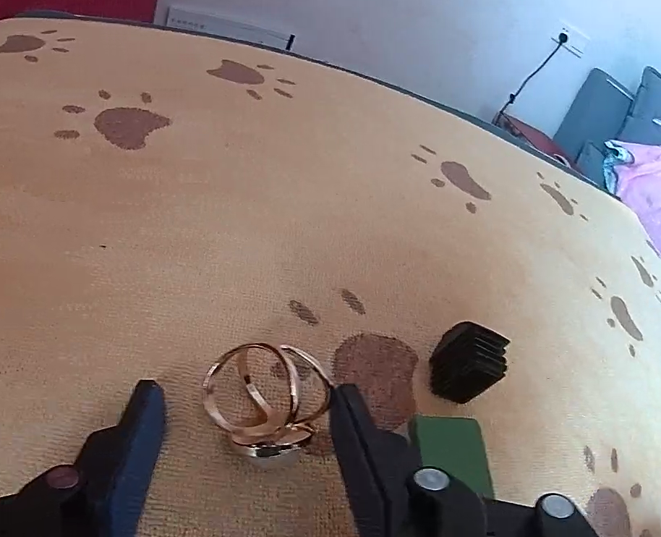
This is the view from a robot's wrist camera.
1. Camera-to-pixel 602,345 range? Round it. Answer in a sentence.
The depth is 25 centimetres.
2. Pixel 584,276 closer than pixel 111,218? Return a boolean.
False
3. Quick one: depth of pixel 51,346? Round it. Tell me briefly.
Somewhere near 11 centimetres.
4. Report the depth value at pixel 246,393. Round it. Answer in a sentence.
I'd estimate 13 centimetres.
